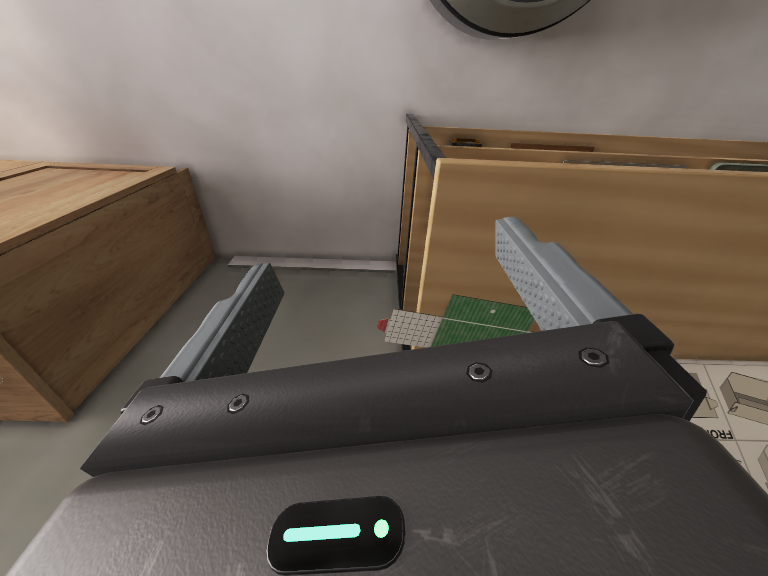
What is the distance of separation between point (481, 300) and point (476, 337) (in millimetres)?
86

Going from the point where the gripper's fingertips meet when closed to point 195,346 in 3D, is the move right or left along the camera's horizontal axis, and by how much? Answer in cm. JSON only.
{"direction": "left", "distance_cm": 6.5}

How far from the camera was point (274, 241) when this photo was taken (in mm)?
1329

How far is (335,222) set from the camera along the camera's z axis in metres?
1.28

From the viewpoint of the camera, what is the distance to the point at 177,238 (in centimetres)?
110.2

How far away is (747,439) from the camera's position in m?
0.53

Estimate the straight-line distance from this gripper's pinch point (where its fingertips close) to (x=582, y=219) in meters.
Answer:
0.40

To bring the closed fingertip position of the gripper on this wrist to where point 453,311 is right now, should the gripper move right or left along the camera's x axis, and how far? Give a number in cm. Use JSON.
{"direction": "right", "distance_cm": 12.1}

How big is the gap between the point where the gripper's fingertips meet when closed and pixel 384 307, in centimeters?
98.0

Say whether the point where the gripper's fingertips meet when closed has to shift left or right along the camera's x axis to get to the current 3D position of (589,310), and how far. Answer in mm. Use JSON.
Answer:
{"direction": "right", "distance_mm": 56}

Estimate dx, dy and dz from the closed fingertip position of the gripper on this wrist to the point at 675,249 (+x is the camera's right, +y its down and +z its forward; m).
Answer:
(0.440, -0.043, 0.303)

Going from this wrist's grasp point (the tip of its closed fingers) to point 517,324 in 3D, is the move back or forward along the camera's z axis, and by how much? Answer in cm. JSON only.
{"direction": "forward", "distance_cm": 38.7}

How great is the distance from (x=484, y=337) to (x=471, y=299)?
0.314ft

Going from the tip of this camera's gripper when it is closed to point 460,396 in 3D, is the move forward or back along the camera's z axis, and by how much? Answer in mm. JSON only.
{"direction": "back", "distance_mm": 97}

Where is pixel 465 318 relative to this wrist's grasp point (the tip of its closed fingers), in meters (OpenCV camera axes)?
(0.144, 0.068, 0.379)

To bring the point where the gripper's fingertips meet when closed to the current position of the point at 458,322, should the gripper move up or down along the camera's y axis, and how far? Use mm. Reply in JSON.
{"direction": "down", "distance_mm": 76}

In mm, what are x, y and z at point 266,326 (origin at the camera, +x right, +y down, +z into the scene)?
(-54, 18, 139)

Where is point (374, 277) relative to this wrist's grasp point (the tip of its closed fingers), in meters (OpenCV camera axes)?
(-0.039, -0.030, 1.141)

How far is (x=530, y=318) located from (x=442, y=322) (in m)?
0.15

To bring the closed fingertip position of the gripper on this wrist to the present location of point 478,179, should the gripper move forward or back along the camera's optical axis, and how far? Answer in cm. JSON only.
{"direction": "forward", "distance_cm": 24.4}
